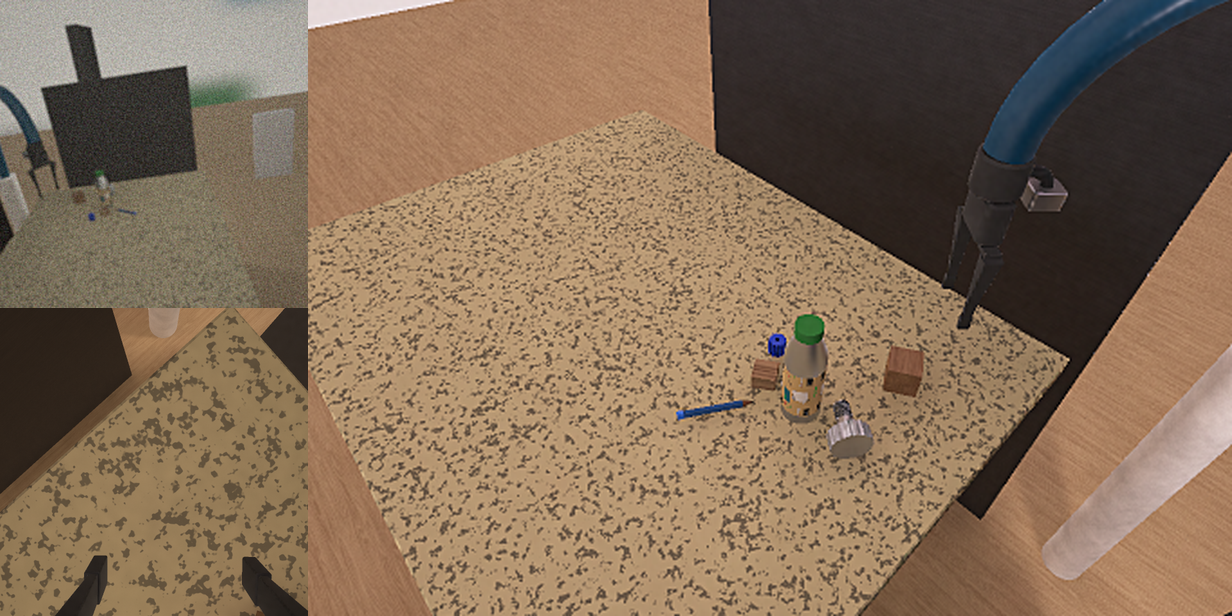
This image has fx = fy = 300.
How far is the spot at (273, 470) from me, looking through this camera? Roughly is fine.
200 mm
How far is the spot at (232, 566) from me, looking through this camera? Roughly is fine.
202 mm
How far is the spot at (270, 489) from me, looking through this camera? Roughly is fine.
200 mm
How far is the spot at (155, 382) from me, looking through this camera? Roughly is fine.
199 mm
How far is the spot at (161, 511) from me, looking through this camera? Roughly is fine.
201 mm
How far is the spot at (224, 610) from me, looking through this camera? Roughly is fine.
203 mm
